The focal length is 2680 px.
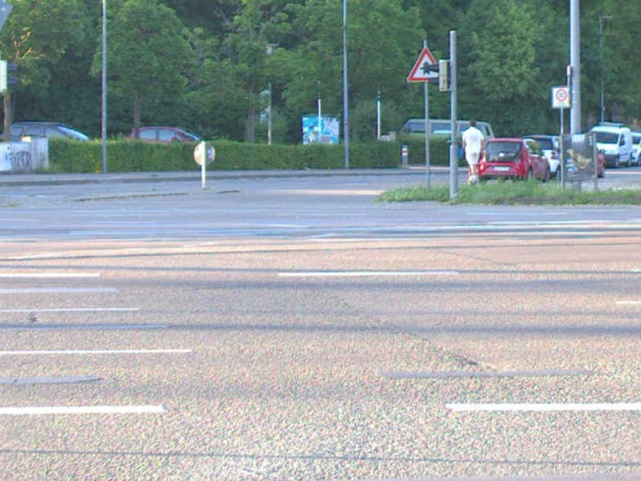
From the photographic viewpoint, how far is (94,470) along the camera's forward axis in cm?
1156

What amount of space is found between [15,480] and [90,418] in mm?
2185

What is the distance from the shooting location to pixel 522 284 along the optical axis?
21555mm

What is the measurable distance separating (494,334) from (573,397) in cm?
321

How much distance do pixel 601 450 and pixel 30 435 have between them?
268cm

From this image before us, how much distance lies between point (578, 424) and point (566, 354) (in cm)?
315

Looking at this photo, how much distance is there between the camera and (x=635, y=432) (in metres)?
13.1

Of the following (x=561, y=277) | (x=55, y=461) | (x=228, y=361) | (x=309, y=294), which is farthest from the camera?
(x=561, y=277)

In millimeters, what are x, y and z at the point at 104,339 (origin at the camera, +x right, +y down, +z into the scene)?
(-1394, 635, 17313)

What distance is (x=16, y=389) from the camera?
14449 mm

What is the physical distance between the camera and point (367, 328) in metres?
18.0

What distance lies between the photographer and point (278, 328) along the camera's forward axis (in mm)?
18047

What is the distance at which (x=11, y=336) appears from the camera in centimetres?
1732

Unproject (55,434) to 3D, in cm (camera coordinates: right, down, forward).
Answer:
(-125, 91, 1267)

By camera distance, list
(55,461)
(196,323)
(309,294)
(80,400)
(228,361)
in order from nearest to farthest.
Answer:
(55,461), (80,400), (228,361), (196,323), (309,294)

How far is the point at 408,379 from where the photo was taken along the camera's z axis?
1513cm

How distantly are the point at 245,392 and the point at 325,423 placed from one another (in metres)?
1.38

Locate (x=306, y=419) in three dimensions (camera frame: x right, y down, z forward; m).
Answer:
(-0.07, 0.88, 13.36)

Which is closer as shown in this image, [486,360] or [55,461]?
[55,461]

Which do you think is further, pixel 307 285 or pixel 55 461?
pixel 307 285

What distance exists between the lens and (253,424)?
13.2 metres

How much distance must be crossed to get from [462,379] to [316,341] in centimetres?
226

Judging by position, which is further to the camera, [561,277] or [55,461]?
[561,277]
